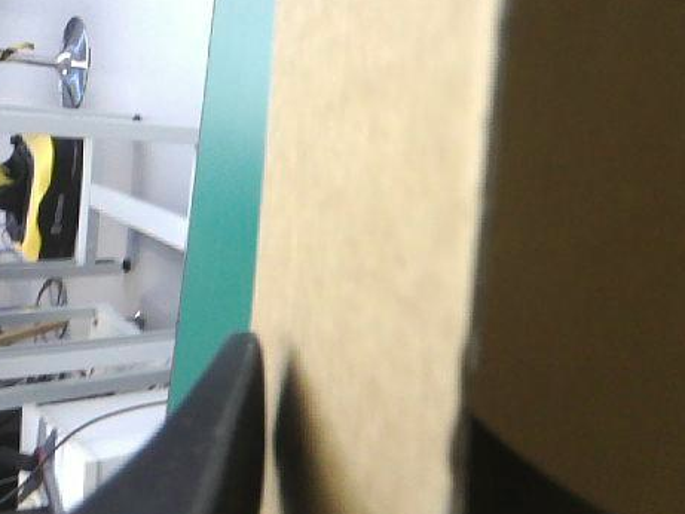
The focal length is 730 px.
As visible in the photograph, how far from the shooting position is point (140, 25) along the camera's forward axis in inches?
102.24

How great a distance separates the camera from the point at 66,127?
178.3cm

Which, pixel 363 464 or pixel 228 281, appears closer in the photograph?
pixel 363 464

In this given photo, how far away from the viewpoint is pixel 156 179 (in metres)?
2.495

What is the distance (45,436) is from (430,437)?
6.356 feet

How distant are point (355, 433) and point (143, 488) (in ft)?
0.073

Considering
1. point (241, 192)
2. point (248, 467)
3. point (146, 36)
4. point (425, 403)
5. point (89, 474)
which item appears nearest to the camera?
point (425, 403)

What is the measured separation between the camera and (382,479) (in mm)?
72

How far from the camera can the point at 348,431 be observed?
8.0 centimetres

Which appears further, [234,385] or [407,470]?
[234,385]

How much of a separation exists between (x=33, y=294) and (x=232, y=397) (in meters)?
3.796

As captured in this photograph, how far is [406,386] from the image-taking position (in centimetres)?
6.7

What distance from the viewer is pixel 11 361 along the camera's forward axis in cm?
162.9

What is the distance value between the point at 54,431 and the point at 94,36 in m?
1.835

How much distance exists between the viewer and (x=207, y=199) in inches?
23.27

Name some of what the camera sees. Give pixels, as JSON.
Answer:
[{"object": "board", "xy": [367, 167]}]

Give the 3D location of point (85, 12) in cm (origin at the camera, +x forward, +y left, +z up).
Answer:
(303.8, 110.3, 104.9)

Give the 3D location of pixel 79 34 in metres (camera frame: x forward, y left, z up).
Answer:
(3.054, 1.132, 0.956)
